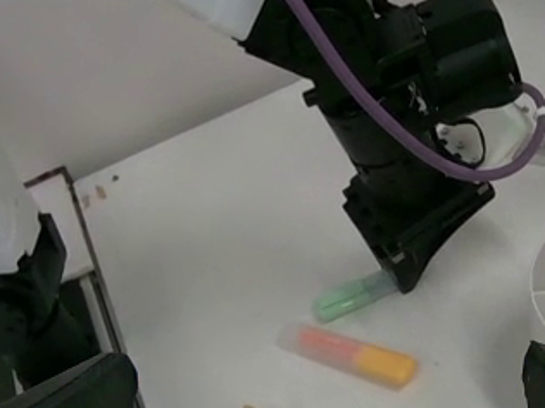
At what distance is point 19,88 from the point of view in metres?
0.774

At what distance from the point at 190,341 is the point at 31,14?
0.385 metres

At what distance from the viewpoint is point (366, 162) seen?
1.453 ft

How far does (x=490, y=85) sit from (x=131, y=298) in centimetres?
39.0

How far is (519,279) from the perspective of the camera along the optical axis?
0.534 meters

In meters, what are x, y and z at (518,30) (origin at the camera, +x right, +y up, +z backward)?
(0.298, 0.211, -0.819)

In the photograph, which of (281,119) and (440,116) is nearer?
(440,116)

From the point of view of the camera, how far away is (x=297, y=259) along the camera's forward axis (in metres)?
0.626

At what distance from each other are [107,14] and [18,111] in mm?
144

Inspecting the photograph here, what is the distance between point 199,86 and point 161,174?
0.126 metres

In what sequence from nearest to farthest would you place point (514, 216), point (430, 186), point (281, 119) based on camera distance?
point (430, 186) → point (514, 216) → point (281, 119)

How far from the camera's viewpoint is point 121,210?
75.8 cm

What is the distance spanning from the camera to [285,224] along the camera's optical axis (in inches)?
26.24

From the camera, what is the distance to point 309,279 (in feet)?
1.971

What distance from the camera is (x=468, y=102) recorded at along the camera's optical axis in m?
0.412

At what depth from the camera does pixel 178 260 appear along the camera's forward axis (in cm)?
67.0

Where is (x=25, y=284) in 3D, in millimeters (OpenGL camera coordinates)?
(-178, -60, -513)

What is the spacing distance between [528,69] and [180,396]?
0.516m

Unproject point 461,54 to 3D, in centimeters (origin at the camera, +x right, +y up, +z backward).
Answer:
(11.1, 8.8, -40.0)

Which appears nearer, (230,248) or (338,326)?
(338,326)

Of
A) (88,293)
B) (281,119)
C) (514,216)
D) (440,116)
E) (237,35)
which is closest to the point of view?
(237,35)

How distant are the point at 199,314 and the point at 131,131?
1.031 ft

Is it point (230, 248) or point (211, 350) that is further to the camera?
point (230, 248)
